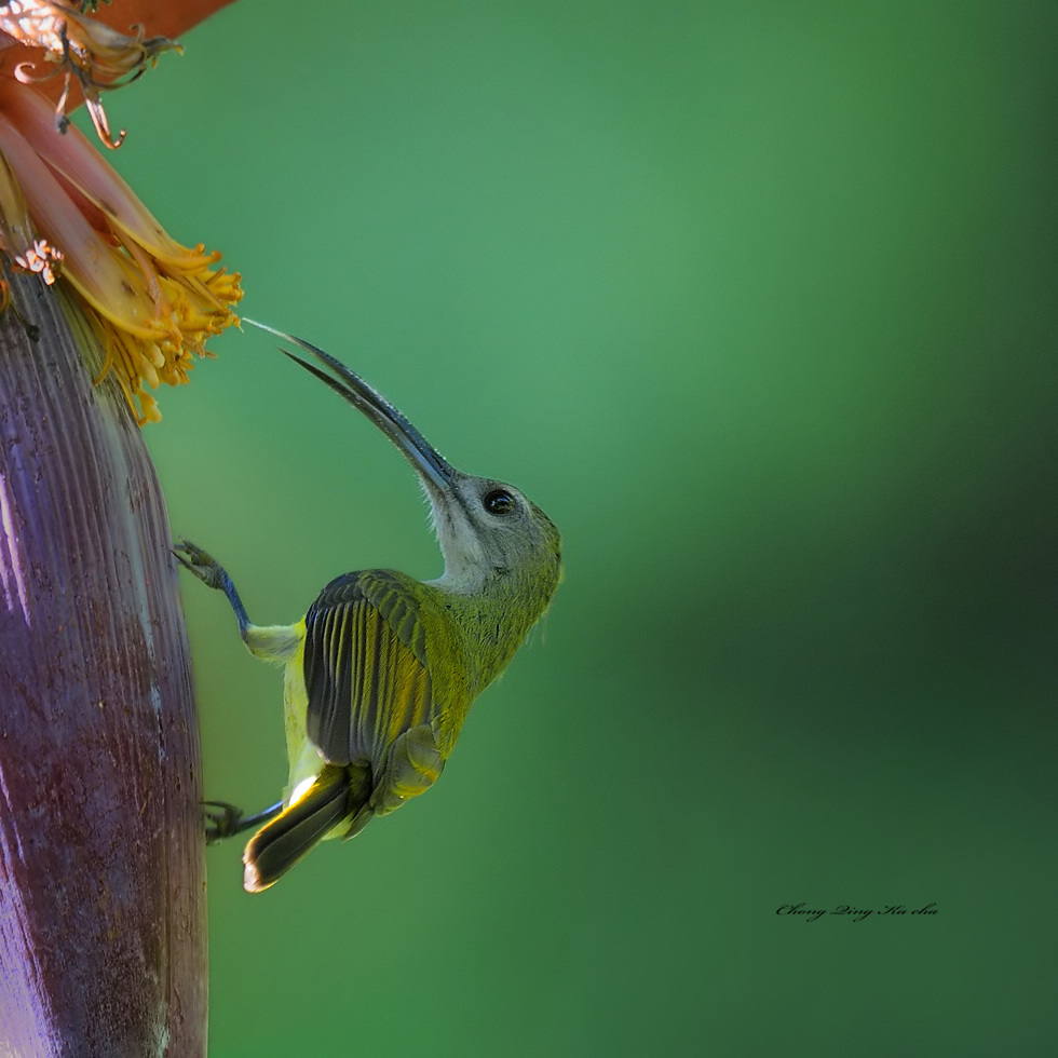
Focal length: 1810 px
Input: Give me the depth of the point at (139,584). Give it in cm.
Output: 22 centimeters
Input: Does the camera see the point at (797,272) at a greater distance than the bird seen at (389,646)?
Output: Yes
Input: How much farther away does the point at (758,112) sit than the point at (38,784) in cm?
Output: 21 centimeters
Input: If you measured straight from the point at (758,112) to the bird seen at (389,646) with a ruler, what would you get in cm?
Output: 18 centimeters
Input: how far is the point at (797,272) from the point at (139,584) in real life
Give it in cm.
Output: 24 centimeters
